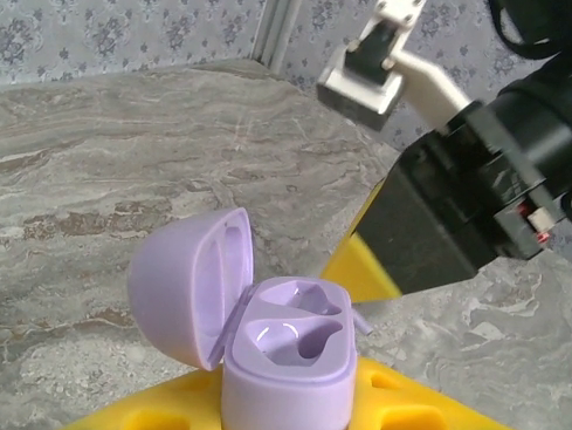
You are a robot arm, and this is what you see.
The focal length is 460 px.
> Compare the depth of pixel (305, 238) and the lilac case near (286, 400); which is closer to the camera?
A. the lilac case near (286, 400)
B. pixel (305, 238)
A
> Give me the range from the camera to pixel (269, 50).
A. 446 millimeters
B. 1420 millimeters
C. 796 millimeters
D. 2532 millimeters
C
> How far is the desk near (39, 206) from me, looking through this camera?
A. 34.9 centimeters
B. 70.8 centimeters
A
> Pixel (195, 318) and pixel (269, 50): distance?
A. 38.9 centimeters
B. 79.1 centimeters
B
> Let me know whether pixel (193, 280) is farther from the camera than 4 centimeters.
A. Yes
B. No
A
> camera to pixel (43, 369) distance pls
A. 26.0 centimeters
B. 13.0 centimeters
A
